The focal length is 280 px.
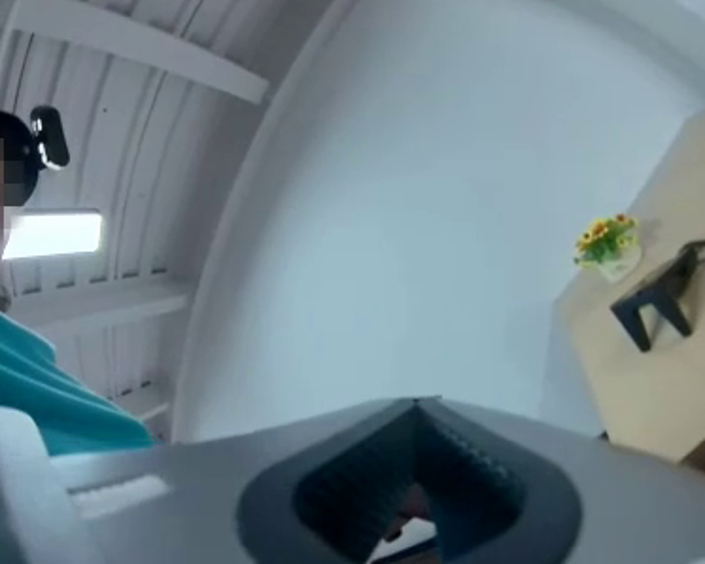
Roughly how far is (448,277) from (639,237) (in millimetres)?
781

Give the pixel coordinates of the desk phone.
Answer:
[668,288]

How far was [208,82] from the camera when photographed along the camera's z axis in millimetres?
1283

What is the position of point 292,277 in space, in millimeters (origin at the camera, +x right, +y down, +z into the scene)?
(-362, -27, 1729)

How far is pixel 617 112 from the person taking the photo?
728 mm

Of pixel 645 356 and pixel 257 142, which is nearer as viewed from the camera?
pixel 645 356

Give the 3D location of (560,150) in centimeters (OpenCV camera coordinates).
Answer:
(82.6, -54.1, 89.1)

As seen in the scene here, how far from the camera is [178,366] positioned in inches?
98.55

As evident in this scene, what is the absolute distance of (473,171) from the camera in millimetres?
1100

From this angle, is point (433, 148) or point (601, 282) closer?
point (601, 282)

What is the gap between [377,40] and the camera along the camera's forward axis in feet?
4.045

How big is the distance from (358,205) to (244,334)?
1278 mm

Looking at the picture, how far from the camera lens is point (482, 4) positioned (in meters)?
0.922

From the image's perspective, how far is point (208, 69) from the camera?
48.37 inches

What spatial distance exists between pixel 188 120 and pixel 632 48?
2401mm

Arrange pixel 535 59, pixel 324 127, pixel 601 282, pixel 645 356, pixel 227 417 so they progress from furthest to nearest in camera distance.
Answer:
pixel 227 417 > pixel 324 127 > pixel 535 59 > pixel 601 282 > pixel 645 356

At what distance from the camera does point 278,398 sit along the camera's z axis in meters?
1.992

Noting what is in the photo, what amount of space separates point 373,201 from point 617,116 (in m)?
1.176
